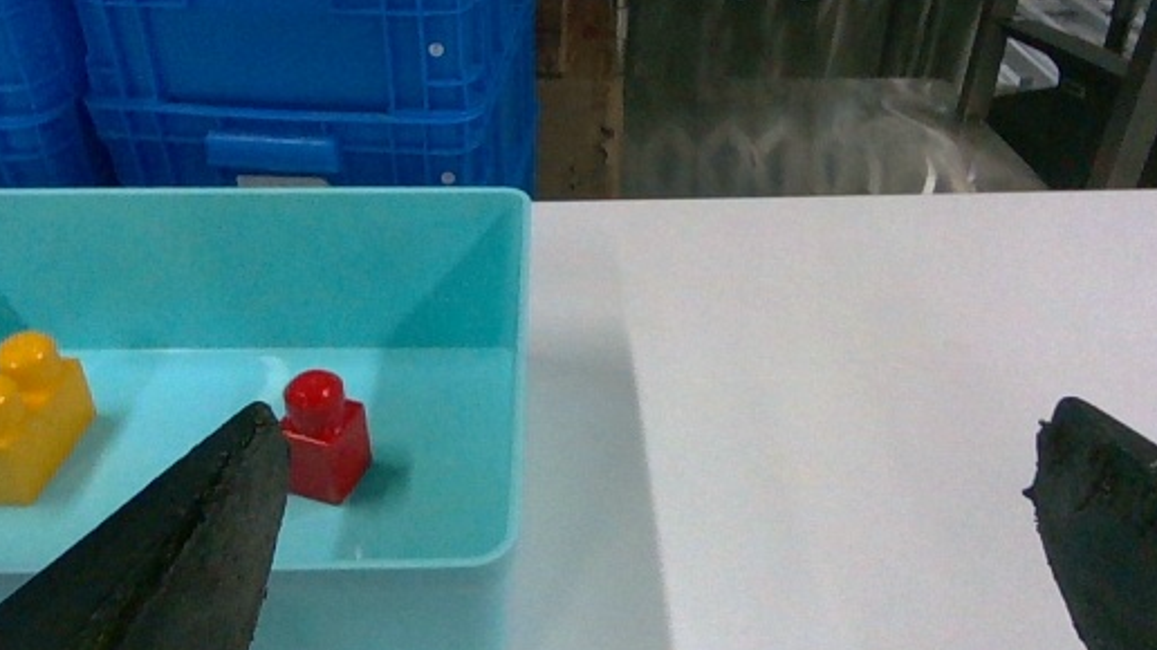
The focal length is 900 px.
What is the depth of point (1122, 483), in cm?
8.5
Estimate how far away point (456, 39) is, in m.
0.658
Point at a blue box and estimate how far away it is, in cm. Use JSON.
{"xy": [489, 326], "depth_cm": 49.8}
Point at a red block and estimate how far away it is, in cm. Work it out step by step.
Location: (321, 435)
Edges: (316, 372), (336, 502)
Span in the image = sqrt((336 - 316)^2 + (502 - 372)^2) = 132 px
Actual span: about 6.0 cm
Depth = focal length * actual span / span in the image = 900 * 6.0 / 132 = 40.9 cm
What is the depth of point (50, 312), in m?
0.488
